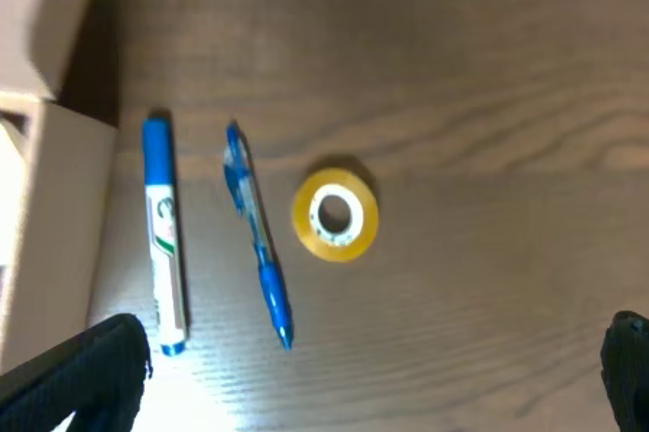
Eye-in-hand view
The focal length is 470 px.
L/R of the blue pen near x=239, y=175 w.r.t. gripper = Left.
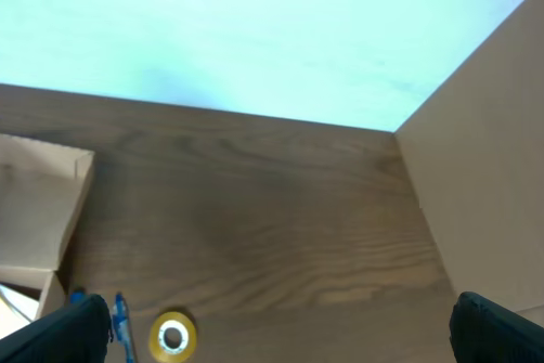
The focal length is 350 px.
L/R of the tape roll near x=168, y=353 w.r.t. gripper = Left.
